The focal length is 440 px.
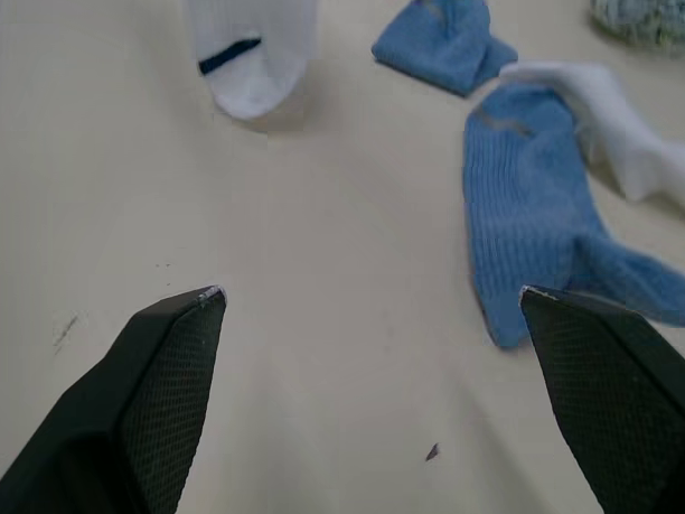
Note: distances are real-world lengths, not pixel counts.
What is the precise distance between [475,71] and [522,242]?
16.7 cm

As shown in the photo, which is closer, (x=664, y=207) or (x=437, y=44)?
(x=664, y=207)

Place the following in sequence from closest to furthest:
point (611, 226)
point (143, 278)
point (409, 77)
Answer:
point (143, 278), point (611, 226), point (409, 77)

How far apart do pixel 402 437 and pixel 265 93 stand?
0.210 meters

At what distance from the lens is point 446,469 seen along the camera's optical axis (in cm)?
16.0

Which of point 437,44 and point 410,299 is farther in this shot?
point 437,44

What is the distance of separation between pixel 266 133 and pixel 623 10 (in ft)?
1.065

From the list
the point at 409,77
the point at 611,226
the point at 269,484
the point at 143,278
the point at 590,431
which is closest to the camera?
the point at 590,431

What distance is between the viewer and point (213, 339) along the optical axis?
0.095 m

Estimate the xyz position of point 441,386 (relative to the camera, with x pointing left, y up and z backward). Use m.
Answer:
(-0.040, -0.053, -0.178)

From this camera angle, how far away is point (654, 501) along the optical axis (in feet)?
0.209

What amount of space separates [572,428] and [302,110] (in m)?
0.240

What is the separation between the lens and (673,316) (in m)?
0.165

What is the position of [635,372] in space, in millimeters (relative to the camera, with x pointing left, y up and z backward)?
(-44, -17, -66)

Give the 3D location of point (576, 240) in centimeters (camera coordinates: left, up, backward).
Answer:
(-9.6, 0.7, -17.9)

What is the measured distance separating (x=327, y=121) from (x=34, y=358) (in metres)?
0.195

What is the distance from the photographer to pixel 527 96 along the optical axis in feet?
0.917

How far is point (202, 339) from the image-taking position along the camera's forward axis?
0.088 m

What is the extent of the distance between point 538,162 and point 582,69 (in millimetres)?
61

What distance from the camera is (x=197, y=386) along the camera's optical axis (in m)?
0.085

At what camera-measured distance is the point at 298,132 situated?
10.36 inches

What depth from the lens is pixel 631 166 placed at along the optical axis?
9.79 inches

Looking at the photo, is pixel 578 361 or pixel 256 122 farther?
pixel 256 122
